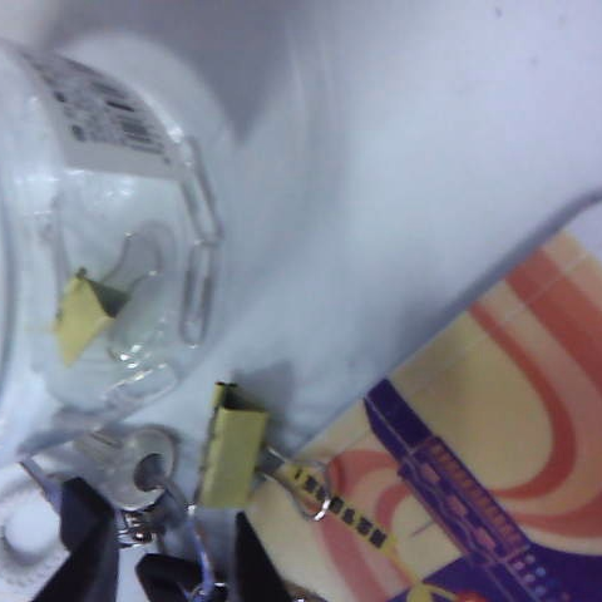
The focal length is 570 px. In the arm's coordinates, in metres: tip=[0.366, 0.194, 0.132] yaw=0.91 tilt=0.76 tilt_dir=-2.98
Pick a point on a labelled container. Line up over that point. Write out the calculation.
Labelled container: pixel (3, 176)
Where the gripper would land: (302, 453)
Error right in the image ≈ -0.025 m
Error up in the image ≈ 0.057 m
Image right, in the arm's axes = (cos(yaw), sin(yaw)) = (cos(0.91), sin(0.91)) = (0.614, 0.790)
Image up, in the arm's axes = (-sin(yaw), cos(yaw)) = (-0.790, 0.614)
Move = error right × image right + error up × image up = -0.025 × (0.614, 0.790) + 0.057 × (-0.790, 0.614) = (-0.060, 0.015) m
Target = tip + move = (0.366, 0.194) + (-0.060, 0.015) = (0.306, 0.209) m
Length of the move = √((-0.060)² + 0.015²) = 0.062 m
Lined up to begin with (within 0.02 m)? 0.062 ≥ 0.02, so no
